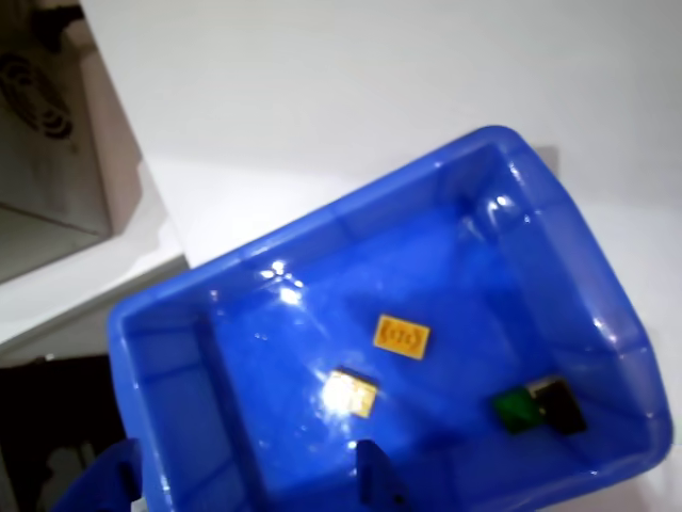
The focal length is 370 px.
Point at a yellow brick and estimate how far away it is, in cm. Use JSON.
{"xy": [401, 336], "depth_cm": 20.5}
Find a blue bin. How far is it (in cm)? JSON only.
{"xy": [467, 244], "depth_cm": 20.6}
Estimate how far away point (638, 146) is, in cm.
18.8
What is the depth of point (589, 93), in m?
0.195
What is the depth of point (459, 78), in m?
0.211
